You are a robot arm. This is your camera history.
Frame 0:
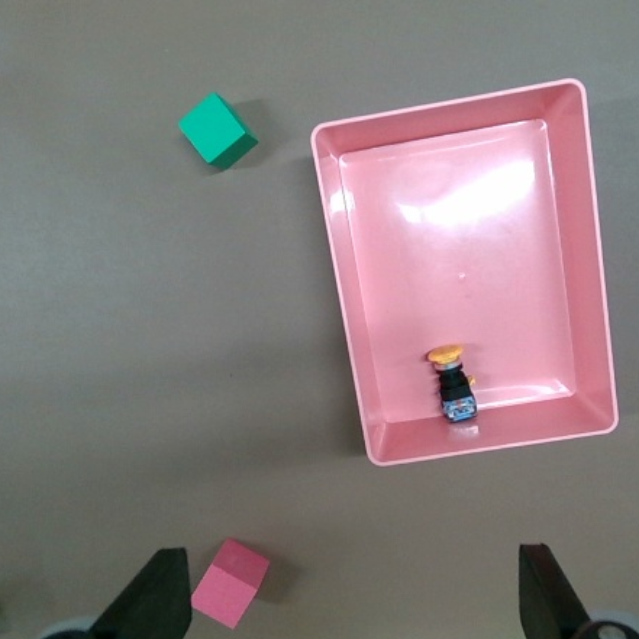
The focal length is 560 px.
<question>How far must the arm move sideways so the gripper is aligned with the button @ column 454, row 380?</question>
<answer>Probably 8.2 cm to the right.</answer>
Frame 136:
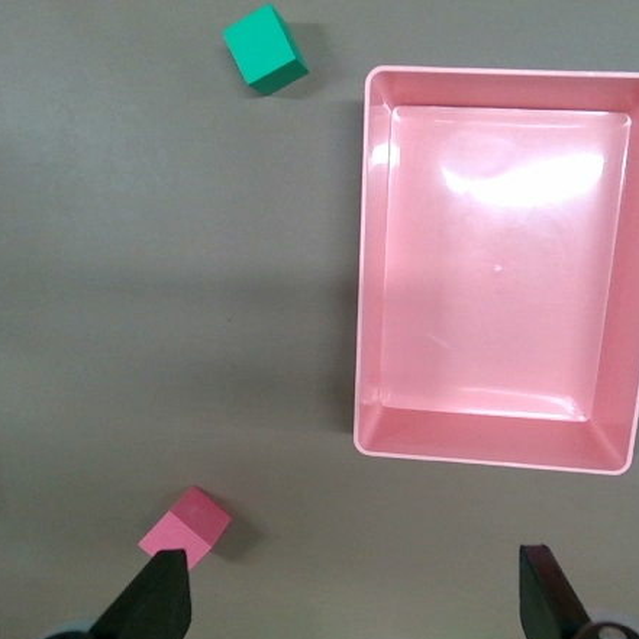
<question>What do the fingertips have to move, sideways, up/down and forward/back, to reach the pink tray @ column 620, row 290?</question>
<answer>Roughly 22.3 cm to the right, 7.3 cm up and 35.5 cm forward.</answer>
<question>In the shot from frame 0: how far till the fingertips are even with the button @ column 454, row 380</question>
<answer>The button @ column 454, row 380 is 43.7 cm ahead.</answer>
